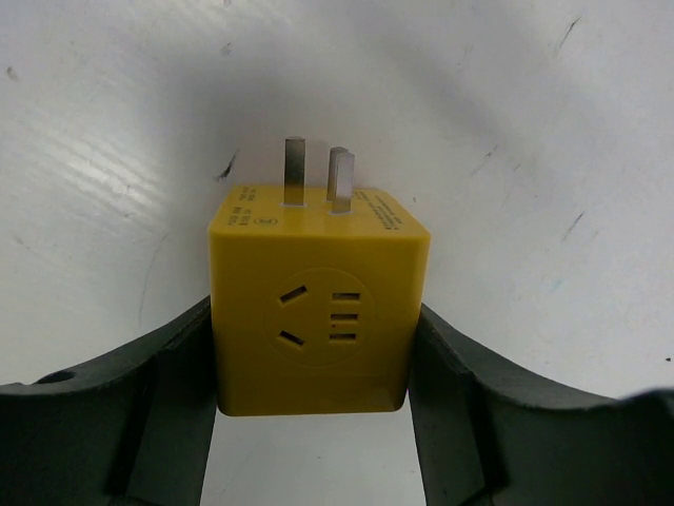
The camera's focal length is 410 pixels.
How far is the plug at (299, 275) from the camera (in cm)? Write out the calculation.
Physical size ≈ 5.7 cm
Edge pixels: (211, 278), (424, 272)
Size in the image = √((424 − 211)² + (278 − 272)²) = 213 px
Distance from the camera = focal length × physical size ÷ size in the image = 410 × 5.7 ÷ 213 = 11.0 cm
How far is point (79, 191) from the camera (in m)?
0.143
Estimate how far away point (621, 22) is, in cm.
16.4
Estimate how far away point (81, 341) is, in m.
0.166
